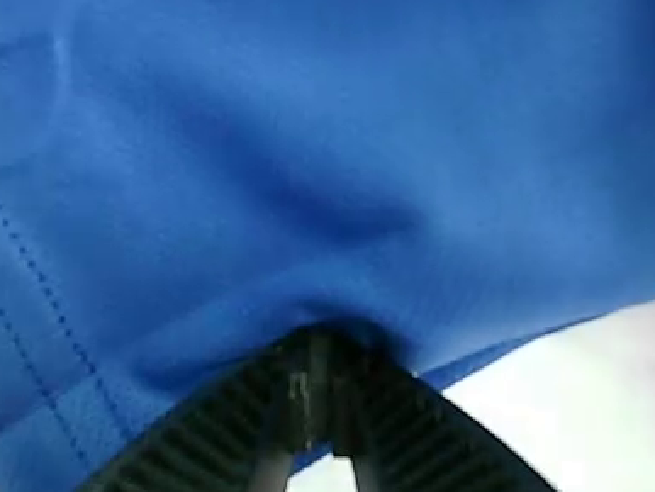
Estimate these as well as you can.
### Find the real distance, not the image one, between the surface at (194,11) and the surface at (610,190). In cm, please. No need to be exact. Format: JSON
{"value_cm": 7}

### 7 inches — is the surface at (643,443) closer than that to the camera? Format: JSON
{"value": true}

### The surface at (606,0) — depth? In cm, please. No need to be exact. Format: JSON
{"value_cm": 11}

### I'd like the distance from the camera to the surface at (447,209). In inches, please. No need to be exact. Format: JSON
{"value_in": 5}

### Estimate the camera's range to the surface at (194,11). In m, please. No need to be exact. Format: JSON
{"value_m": 0.12}

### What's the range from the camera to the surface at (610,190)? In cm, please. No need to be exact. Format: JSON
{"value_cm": 12}

